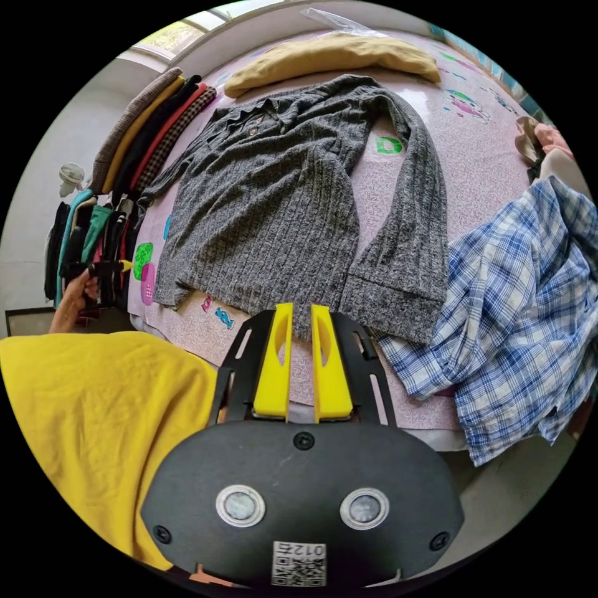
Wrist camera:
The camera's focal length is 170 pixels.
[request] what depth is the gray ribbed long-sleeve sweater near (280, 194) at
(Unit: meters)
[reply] 0.241 m
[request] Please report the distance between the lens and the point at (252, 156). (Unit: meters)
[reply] 0.272 m
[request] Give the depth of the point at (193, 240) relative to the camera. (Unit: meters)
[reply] 0.331 m
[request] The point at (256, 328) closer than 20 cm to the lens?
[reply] yep
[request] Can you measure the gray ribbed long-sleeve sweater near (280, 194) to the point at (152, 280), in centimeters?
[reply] 46.7 cm
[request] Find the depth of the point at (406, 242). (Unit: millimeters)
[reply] 167 mm
